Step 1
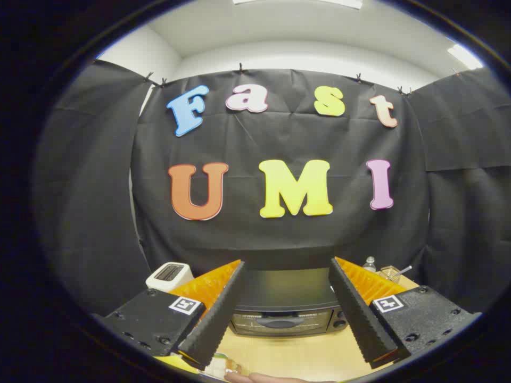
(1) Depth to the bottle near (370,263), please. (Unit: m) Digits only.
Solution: 0.460
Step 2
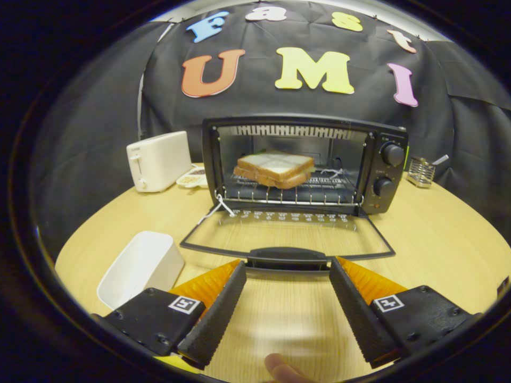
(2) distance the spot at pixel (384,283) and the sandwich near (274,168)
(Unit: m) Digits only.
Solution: 0.219
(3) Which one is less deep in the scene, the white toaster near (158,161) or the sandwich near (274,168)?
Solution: sandwich
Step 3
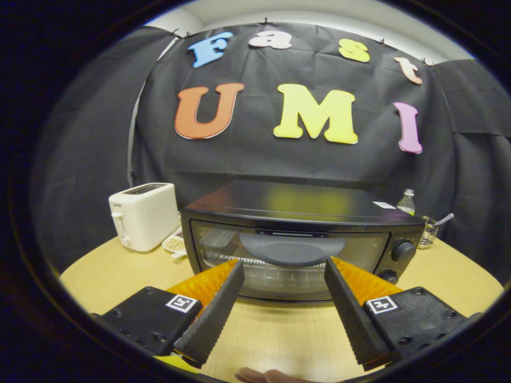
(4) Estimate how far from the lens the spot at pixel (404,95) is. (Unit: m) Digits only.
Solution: 0.508
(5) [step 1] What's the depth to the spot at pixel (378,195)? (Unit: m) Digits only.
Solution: 0.723
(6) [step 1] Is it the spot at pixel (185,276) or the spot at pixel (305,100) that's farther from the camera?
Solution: spot at pixel (305,100)
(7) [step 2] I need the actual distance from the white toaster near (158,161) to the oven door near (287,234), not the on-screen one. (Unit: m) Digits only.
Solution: 0.384
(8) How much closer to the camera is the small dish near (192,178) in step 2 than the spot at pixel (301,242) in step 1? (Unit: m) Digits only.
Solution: 0.246
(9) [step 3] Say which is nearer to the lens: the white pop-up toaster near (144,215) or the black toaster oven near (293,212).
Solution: black toaster oven
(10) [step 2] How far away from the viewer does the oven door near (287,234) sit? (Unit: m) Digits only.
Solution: 0.247
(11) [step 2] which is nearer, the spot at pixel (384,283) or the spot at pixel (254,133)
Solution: spot at pixel (384,283)
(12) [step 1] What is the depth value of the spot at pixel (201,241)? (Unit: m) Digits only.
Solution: 0.768
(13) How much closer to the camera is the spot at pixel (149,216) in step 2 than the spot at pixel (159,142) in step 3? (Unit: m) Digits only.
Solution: 0.358
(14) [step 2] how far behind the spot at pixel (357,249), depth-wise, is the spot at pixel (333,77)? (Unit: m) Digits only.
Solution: 0.342
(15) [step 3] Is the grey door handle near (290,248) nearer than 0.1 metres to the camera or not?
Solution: No
